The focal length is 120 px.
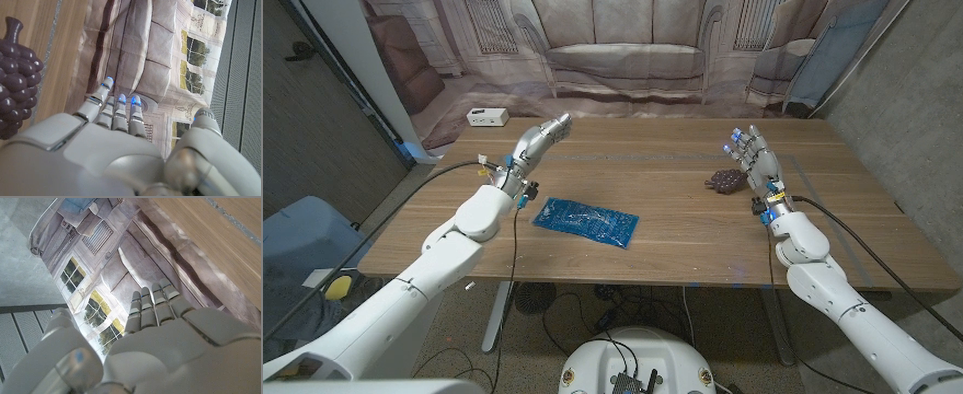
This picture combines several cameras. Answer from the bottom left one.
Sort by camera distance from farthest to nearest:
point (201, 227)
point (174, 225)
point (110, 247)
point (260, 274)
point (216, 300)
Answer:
point (110, 247), point (174, 225), point (216, 300), point (201, 227), point (260, 274)

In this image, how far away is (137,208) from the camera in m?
0.646

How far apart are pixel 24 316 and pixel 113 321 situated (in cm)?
125.2

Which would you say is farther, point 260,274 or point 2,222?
point 2,222

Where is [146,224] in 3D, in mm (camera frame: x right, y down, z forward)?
(81, -325, 608)

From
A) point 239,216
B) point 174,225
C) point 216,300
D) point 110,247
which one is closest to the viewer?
point 239,216

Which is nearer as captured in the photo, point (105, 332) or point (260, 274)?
point (260, 274)

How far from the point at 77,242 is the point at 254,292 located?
95.8cm

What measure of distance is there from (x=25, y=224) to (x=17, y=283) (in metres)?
0.564

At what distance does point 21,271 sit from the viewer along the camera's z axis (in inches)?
43.99

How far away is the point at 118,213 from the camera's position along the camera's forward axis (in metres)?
0.733

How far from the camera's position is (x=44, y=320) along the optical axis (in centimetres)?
147.7

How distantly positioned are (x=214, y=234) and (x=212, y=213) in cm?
7.4

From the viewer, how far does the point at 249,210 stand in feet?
0.741

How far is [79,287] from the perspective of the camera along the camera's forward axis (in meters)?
0.845

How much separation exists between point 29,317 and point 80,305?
3.309 ft

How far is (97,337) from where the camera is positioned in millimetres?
765

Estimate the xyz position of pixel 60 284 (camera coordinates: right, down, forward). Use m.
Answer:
(-0.518, -0.075, 0.925)

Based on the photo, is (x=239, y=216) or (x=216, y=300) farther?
(x=216, y=300)

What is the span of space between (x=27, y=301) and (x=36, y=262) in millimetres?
528

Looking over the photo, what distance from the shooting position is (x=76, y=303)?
853 millimetres

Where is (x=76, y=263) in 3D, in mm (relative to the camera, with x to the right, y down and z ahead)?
(-371, -202, 853)

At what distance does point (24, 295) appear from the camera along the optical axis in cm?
133.1
